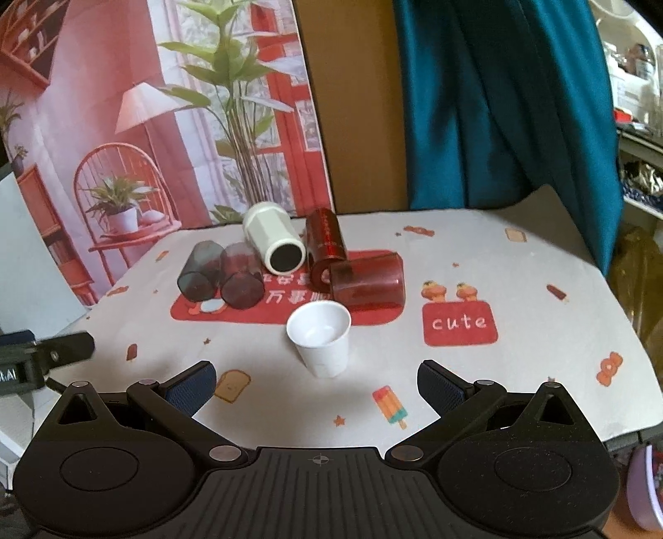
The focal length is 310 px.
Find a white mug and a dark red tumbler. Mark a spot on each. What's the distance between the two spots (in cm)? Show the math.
White mug: at (274, 245), depth ≈ 45.7 cm
Dark red tumbler: at (241, 282), depth ≈ 42.1 cm
Difference across the image ≈ 6.9 cm
Depth difference = 45.7 − 42.1 = 3.6 cm
Distance = √(difference across the image² + depth difference²) = √(6.9² + 3.6²) = 7.8 cm
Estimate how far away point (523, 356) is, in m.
0.29
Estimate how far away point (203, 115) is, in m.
0.70
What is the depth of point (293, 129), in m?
0.74
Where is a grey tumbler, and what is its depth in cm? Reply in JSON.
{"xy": [198, 272], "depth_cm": 45.1}
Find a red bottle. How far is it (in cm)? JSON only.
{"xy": [325, 249], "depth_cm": 43.2}
